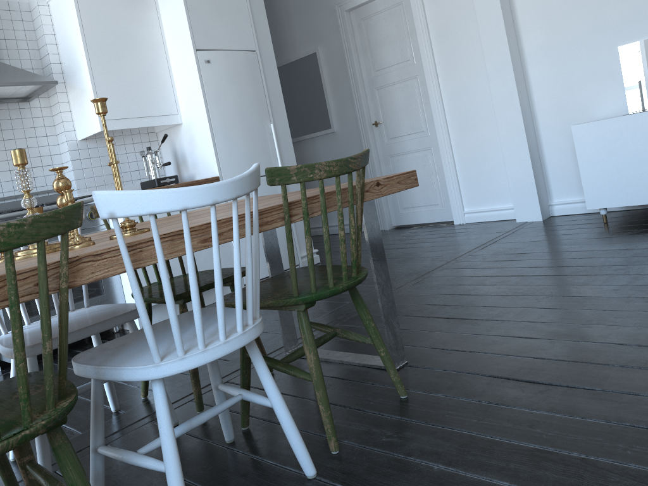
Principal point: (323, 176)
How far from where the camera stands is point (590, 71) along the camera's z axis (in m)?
4.35

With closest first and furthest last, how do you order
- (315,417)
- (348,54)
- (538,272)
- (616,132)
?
1. (315,417)
2. (538,272)
3. (616,132)
4. (348,54)

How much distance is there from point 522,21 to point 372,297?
2.83 meters

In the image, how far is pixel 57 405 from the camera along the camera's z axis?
1091 mm

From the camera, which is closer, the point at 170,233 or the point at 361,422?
the point at 170,233

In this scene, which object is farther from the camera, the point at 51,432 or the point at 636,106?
the point at 636,106

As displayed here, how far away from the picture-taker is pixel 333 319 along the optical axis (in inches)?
114

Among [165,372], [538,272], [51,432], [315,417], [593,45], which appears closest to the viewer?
[51,432]

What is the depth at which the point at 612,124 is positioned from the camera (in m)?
3.79

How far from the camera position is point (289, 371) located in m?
1.68

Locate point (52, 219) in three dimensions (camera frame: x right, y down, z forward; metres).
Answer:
(-0.52, 0.08, 1.06)

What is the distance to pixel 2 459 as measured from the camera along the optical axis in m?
1.58

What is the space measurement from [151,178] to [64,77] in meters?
0.95

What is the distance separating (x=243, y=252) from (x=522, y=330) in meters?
2.34

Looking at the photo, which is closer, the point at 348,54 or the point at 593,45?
the point at 593,45

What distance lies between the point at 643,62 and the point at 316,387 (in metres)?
3.71

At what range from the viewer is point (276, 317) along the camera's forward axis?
3200mm

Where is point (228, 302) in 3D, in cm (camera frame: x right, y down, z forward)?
(-30, 39, 173)

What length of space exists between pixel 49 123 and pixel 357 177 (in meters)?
3.14

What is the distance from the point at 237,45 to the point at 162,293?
2645 millimetres

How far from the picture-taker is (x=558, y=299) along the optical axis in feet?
8.23

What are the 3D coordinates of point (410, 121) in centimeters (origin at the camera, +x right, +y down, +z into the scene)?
(87, -56, 560)

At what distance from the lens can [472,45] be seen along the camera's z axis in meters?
4.98
